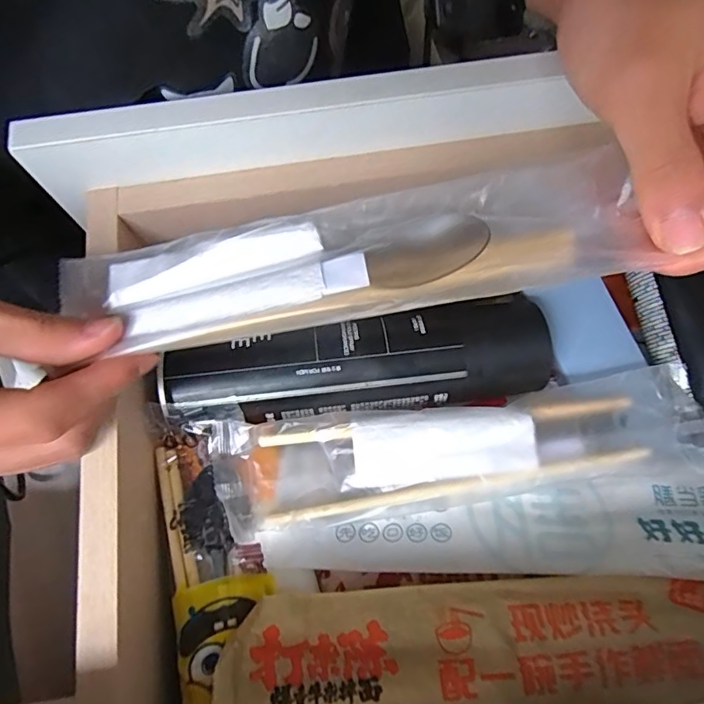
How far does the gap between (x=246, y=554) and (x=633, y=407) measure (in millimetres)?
204

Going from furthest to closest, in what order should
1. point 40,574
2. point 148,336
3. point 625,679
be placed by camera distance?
1. point 40,574
2. point 625,679
3. point 148,336

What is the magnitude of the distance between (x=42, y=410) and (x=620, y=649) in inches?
9.85

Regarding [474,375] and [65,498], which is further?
[65,498]

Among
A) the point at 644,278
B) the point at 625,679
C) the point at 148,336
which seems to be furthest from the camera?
the point at 644,278

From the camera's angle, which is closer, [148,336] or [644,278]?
[148,336]

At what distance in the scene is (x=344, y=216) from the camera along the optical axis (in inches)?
7.70

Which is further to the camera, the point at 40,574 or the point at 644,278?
the point at 40,574

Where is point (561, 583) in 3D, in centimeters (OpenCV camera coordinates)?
(9.4, 10.4, 22.9)

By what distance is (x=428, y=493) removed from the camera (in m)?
0.241

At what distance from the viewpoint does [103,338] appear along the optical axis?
0.191 metres

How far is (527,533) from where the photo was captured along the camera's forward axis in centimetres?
23.6

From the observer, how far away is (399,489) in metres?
0.244

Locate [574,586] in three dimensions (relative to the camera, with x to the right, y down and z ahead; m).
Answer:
(0.100, 0.106, 0.230)

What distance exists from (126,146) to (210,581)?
20.6 cm

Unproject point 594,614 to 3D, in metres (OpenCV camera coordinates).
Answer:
(0.109, 0.118, 0.229)

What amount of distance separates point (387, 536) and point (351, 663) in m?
0.054

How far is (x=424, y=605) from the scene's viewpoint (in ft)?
0.746

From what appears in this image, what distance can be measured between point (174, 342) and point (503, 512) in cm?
17.0

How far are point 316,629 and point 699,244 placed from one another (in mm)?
209

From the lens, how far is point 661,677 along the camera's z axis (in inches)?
8.59

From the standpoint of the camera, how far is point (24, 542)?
0.383m

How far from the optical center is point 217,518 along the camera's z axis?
9.42 inches
